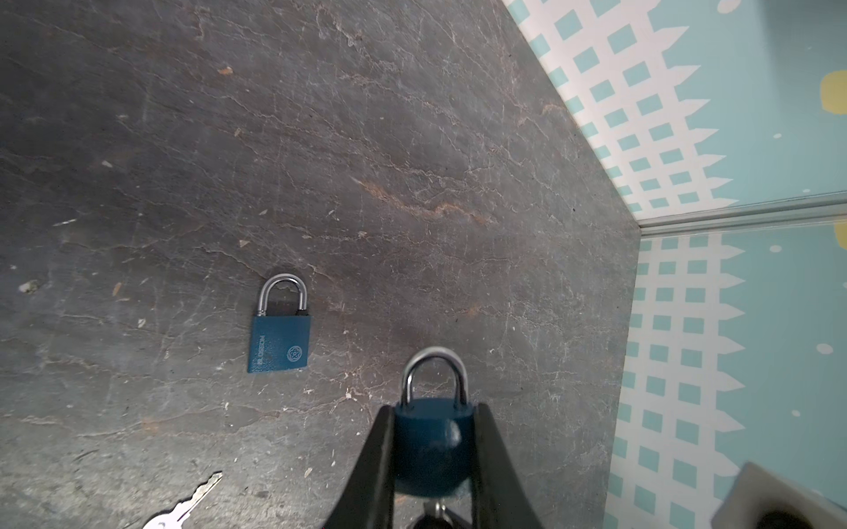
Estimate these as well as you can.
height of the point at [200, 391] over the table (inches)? 0.0
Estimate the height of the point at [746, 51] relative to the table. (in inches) 7.9
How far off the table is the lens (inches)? 9.5
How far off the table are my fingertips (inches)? 6.4
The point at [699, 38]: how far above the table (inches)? 6.4
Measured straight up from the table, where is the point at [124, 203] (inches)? 0.0
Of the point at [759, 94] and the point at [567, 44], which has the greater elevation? point at [759, 94]
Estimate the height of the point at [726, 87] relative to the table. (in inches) 6.9
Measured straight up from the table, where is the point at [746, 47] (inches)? 7.9
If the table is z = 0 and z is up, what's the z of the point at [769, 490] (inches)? 8.9
